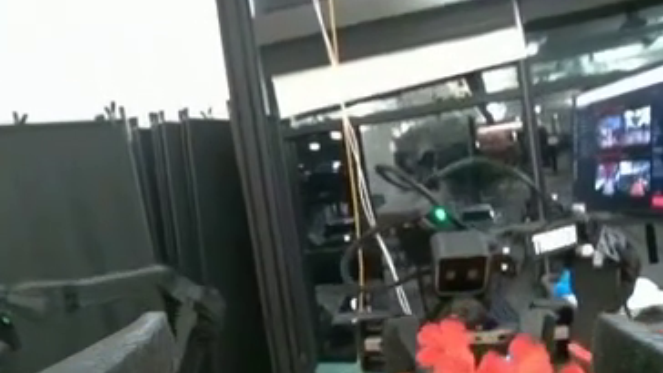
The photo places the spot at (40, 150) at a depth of 2.3 m.
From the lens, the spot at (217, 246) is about 3.0 m away.
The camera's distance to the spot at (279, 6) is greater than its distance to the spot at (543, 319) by 3.2 m.
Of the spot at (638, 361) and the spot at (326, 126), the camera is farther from the spot at (326, 126).
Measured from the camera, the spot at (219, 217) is 3.0 m away.
